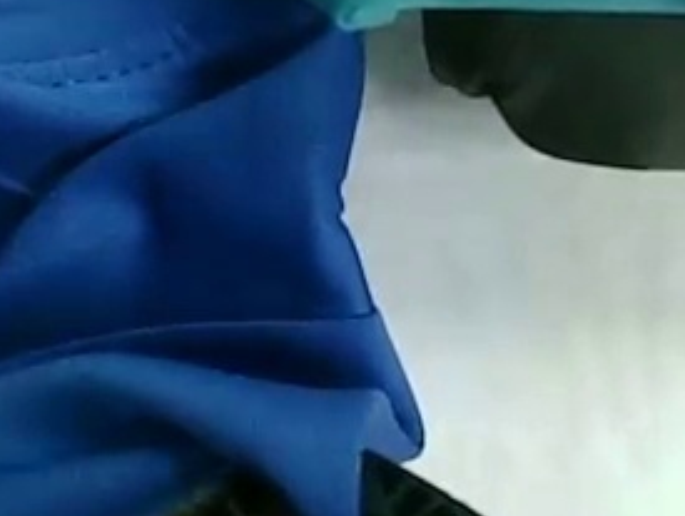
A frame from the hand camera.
Q1. What depth would a depth sensor at the camera report for the spot at pixel column 409, row 452?
A1. I'd say 161 mm.

Q2. what is distance of the spot at pixel column 683, row 240 to the camera
A2. Around 176 mm.

Q3. Could you estimate how far the spot at pixel column 357, row 145 is from the camera?
A3. Looks like 177 mm.

